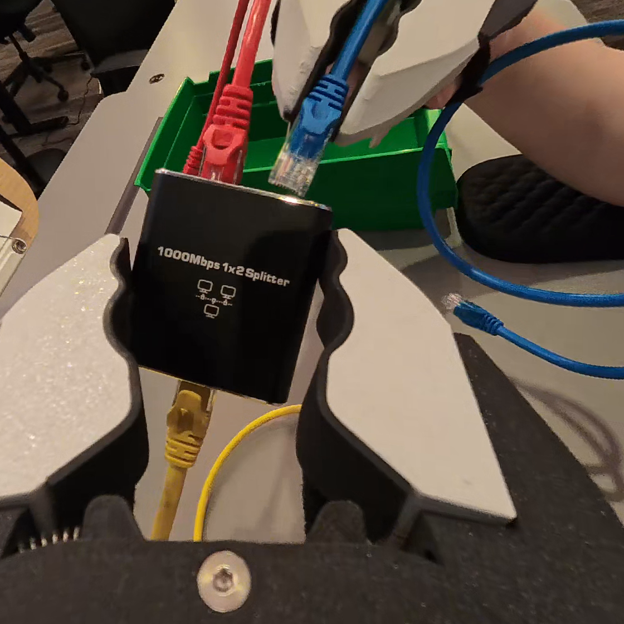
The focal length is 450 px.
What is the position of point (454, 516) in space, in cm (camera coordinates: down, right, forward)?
(2.7, 1.8, 6.8)

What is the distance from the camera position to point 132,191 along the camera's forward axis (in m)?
0.573

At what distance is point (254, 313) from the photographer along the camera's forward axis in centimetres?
12.6

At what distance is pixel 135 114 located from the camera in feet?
2.302

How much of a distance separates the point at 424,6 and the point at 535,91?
0.200 meters

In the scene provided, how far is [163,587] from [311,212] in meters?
0.093

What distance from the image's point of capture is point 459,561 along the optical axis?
6.3cm

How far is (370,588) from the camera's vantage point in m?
0.055

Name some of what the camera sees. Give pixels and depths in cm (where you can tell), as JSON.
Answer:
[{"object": "red cord", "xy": [228, 131]}, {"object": "yellow cord", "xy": [184, 426]}, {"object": "black switch", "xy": [225, 316], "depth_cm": 12.6}, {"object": "green bin", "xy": [361, 189], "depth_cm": 40.7}]

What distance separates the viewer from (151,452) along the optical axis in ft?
1.188

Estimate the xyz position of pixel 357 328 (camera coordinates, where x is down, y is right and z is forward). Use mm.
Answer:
(2, 8, 95)

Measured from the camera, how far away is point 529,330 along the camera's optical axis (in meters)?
0.384

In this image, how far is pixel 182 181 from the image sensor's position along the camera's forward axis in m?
0.116

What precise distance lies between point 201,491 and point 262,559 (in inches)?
12.44
